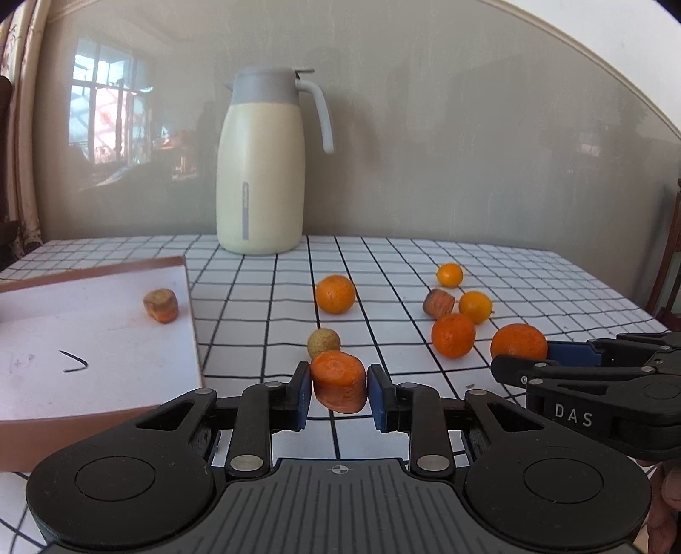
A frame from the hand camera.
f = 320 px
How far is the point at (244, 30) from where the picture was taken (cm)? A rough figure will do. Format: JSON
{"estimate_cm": 40}
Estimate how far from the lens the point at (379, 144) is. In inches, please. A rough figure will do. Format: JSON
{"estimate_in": 21}
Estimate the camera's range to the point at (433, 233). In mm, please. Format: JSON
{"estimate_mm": 608}
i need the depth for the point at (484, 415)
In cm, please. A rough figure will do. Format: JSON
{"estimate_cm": 8}
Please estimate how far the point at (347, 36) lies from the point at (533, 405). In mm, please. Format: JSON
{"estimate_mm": 595}
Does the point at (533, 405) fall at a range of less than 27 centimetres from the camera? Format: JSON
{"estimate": true}
